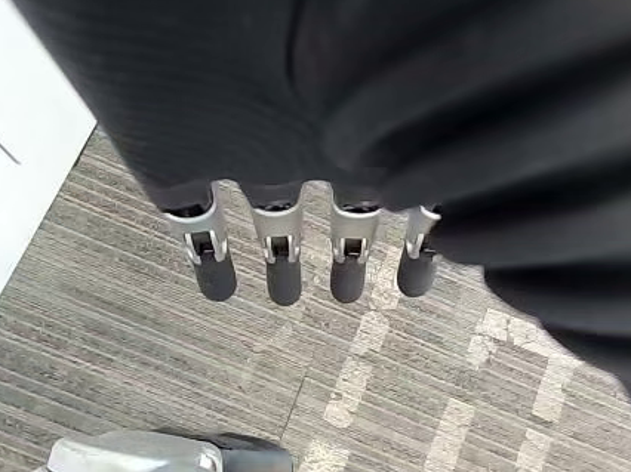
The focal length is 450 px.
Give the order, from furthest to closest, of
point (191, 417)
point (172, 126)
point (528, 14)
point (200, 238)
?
point (191, 417) > point (200, 238) > point (172, 126) > point (528, 14)

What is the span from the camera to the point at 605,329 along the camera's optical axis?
6.6cm

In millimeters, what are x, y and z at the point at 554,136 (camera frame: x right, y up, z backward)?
(29, 12, -56)

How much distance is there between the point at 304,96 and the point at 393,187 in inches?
0.83

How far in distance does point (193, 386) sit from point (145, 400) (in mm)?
65

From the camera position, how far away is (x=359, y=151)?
7.4cm

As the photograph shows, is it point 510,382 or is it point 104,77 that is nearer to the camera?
point 104,77

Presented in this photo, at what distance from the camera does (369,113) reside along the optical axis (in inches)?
2.57

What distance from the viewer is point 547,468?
0.646 metres

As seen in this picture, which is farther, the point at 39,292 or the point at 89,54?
the point at 39,292

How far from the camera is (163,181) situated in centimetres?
9.4

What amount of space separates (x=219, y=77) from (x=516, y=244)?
0.167 feet

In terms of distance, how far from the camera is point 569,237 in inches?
2.45

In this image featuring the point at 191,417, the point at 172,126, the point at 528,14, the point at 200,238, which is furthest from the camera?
the point at 191,417

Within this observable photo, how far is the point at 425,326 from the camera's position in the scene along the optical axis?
68.4 centimetres

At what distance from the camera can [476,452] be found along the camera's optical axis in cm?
64.1

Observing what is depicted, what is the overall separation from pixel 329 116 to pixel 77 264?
0.683m

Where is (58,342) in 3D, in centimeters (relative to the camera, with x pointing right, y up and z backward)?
(-35.6, -14.8, -62.0)

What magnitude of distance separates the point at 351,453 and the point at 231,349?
0.748 ft

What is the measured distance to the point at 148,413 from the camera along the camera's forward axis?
60.6cm

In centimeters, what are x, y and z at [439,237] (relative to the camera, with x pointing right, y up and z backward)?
(2.2, 0.0, -8.2)

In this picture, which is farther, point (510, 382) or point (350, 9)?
point (510, 382)

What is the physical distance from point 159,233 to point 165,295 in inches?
3.72
